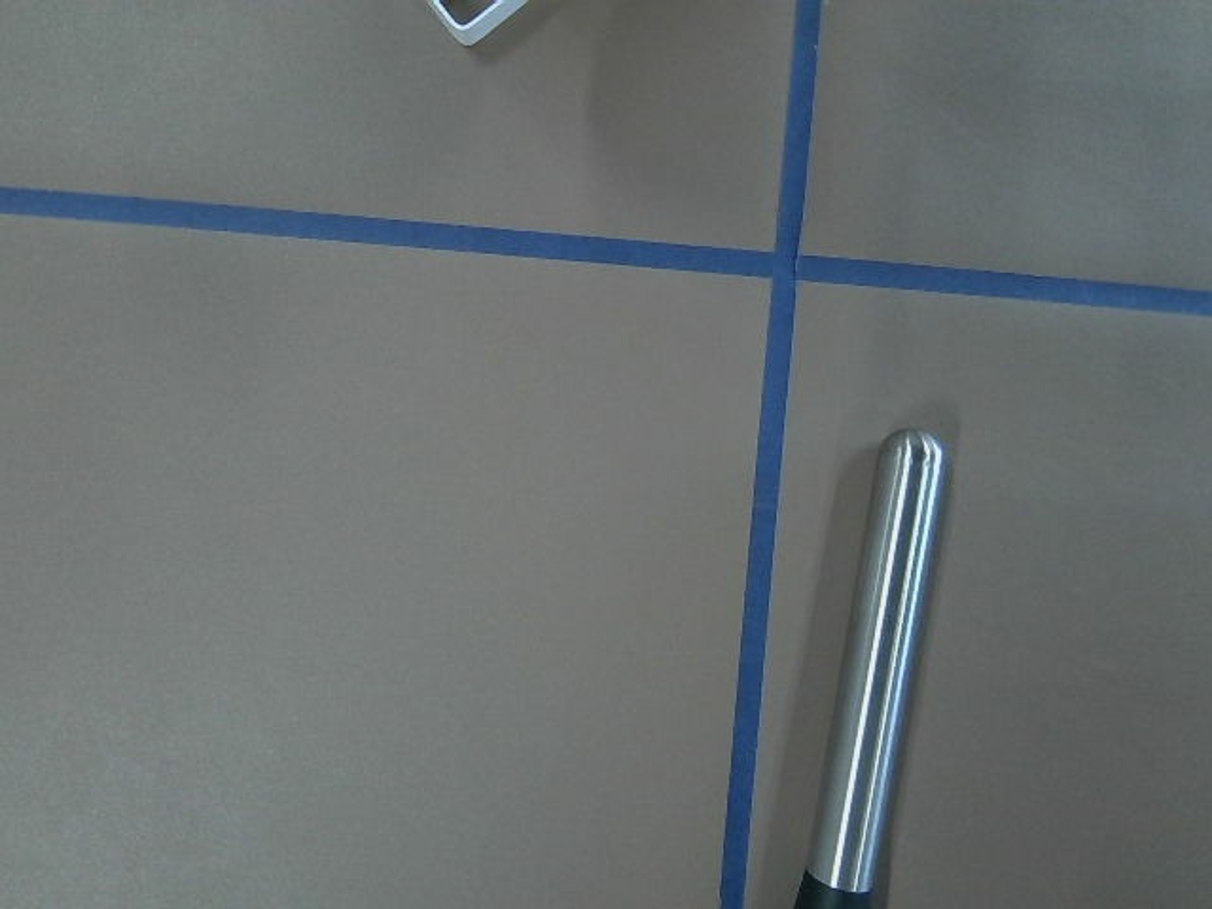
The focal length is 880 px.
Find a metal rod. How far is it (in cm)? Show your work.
Position in the image: (906, 497)
Edges: (845, 657), (912, 668)
Size in pixels = √((912 − 845)² + (668 − 657)²) = 68 px
Real size ≈ 2.5 cm
Distance from the camera = focal length × real size ÷ size in pixels = 880 × 2.5 ÷ 68 = 32.4 cm
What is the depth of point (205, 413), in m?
0.34
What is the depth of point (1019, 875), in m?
0.35
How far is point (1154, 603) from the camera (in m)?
0.35
